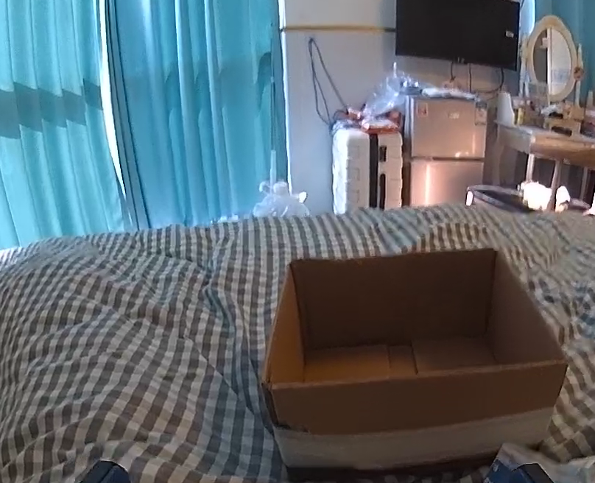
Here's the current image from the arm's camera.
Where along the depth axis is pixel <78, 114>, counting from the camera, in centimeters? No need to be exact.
~177 cm
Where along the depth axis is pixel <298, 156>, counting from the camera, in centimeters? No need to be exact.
~246 cm
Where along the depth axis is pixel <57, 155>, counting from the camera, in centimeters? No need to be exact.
~156 cm
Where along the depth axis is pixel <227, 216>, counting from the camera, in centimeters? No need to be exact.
~262 cm
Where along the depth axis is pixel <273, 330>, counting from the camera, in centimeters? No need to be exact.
~34 cm
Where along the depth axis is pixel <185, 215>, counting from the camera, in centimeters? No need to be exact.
~259 cm
